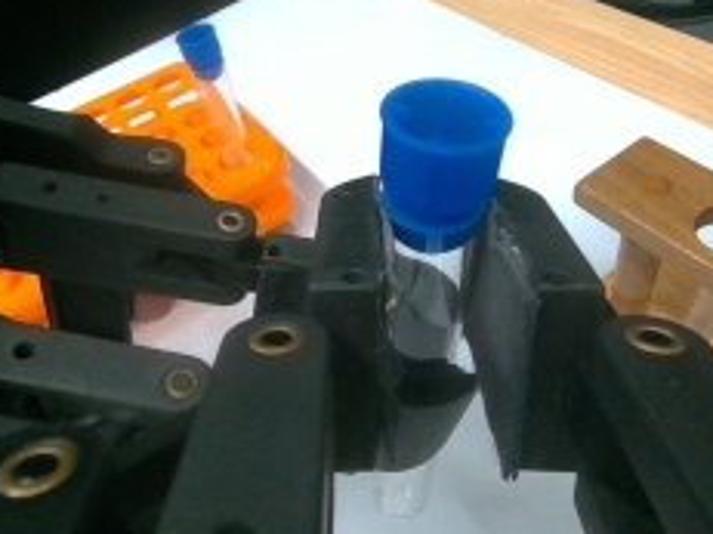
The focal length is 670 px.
Prompt: Determine the length of the blue cap seen at (446,115).
Response: 1.9 cm.

Prompt: the blue cap seen at (446,115) how wide
Response: roughly 1.2 cm

Prompt: What's the z-distance of the blue cap seen at (446,115) from the camera?
Response: It's 7.3 cm away.

